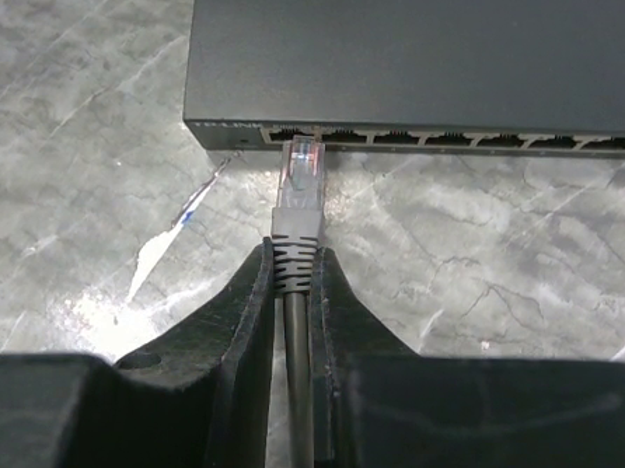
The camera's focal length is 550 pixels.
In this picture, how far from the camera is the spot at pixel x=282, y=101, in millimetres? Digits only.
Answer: 144
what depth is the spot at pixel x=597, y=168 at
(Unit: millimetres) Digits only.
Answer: 162
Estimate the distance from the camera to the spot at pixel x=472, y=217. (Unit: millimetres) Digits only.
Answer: 162
